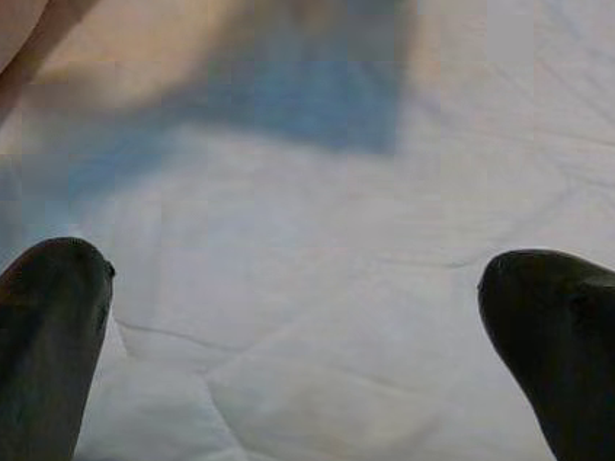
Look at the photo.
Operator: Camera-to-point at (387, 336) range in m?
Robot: 0.260 meters
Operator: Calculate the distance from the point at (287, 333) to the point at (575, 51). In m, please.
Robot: 0.272 meters
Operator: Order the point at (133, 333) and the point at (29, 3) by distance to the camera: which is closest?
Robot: the point at (133, 333)
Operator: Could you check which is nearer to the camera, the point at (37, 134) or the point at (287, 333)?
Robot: the point at (287, 333)
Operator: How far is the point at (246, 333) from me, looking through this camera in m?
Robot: 0.262 meters
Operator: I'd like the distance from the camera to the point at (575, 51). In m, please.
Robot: 0.391 meters
